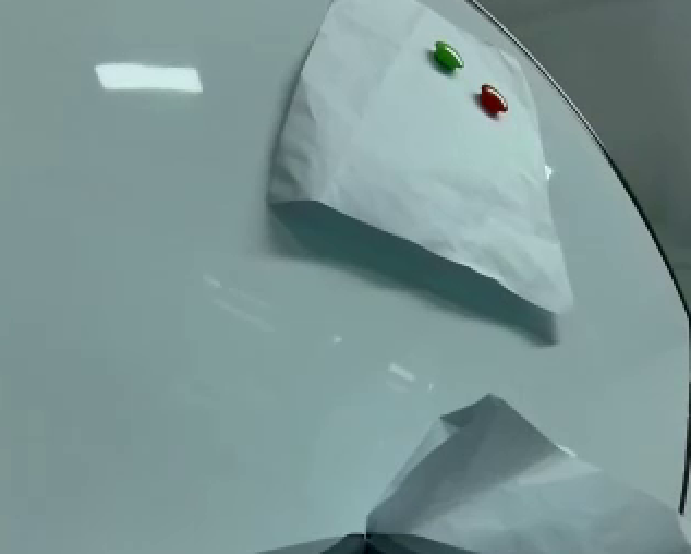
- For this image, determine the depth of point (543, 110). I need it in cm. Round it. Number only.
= 34
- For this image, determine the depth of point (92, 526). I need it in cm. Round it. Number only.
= 7
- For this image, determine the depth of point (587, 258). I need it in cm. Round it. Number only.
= 27
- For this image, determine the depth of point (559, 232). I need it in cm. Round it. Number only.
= 25
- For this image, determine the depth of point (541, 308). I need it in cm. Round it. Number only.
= 20
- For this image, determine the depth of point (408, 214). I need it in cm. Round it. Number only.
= 16
